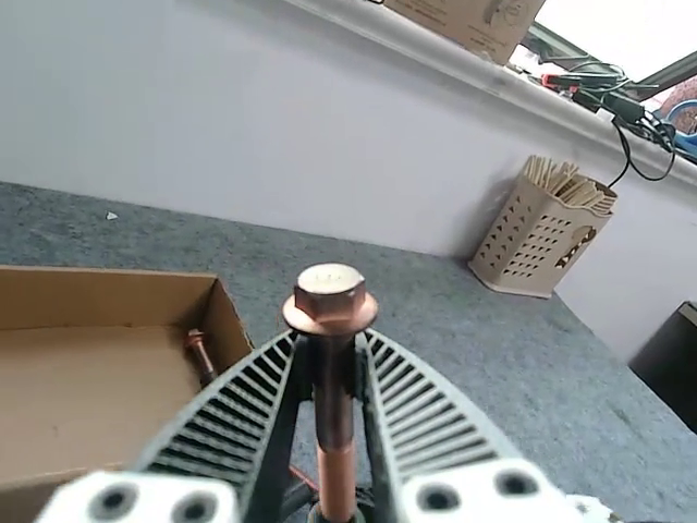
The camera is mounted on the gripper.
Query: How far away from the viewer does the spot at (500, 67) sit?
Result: It's 55.2 cm away.
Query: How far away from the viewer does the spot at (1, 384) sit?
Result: It's 28.8 cm away.
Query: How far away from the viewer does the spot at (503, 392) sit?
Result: It's 50.9 cm away.
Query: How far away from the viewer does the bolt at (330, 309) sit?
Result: It's 11.0 cm away.
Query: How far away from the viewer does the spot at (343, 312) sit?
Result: It's 11.0 cm away.
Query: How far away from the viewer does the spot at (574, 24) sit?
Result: It's 111.5 cm away.
